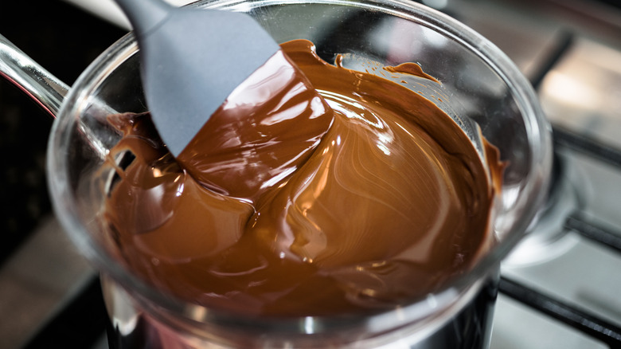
Find the distance between the melted chocolate and the camera. Roughly is fine. Approximately 35 cm.
how wide the melted chocolate is? Roughly is fine. Approximately 14 cm.
